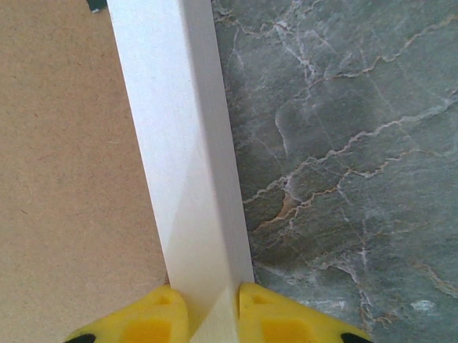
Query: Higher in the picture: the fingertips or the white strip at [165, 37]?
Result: The white strip at [165, 37]
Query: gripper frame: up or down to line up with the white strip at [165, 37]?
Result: Up
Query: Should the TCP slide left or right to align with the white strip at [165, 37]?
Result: Left
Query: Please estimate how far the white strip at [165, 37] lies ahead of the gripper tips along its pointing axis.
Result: 0.013 meters
